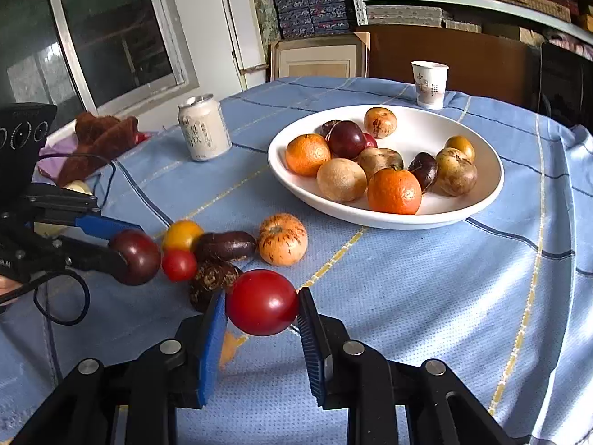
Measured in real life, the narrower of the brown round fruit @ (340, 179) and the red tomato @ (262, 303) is the red tomato.
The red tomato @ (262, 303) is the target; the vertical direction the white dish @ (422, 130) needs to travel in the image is down.
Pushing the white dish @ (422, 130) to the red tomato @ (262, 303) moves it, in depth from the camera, closer
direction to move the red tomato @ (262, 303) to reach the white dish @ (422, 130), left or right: right
